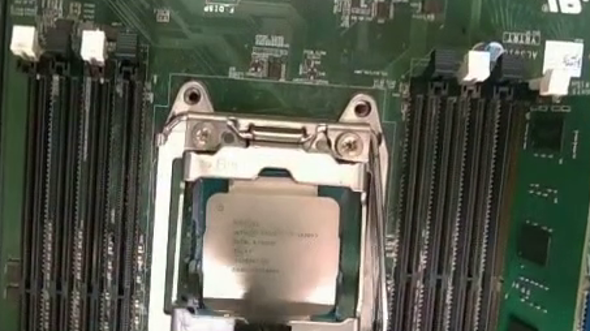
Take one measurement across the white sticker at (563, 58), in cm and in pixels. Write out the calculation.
Actual size ≈ 1.3 cm
Edge pixels: (545, 56), (582, 60)
Size in pixels = √((582 - 545)² + (60 - 56)²) = 37 px
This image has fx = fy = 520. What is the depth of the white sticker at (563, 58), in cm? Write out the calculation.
Distance = focal length · actual size / size in pixels = 520 · 1.3 / 37 = 18.3 cm
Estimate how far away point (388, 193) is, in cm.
17.1
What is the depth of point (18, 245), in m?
0.171
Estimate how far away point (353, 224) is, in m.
0.170
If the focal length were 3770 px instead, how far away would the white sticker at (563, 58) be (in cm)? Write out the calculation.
Distance = focal length · actual size / size in pixels = 3770 · 1.3 / 37 = 132.5 cm
